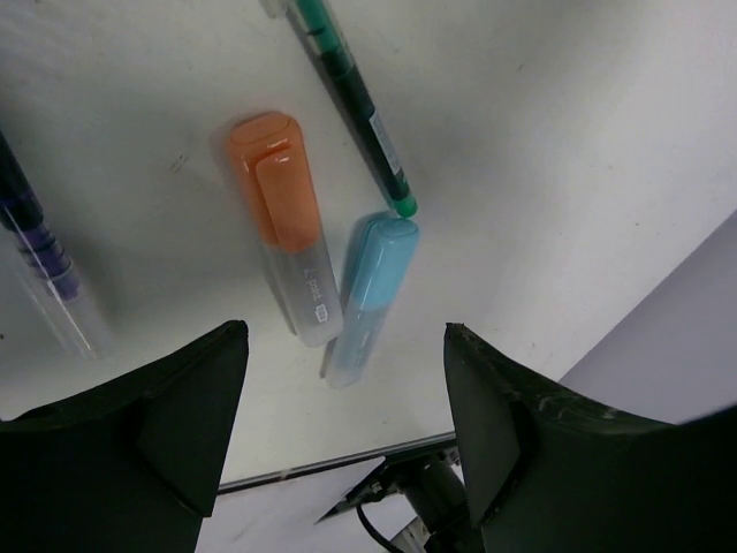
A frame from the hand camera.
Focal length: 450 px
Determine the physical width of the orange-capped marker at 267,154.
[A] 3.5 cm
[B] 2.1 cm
[B] 2.1 cm
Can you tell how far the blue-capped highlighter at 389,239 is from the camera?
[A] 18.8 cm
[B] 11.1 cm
[A] 18.8 cm
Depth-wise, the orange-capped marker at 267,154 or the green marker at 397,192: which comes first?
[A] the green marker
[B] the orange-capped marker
[B] the orange-capped marker
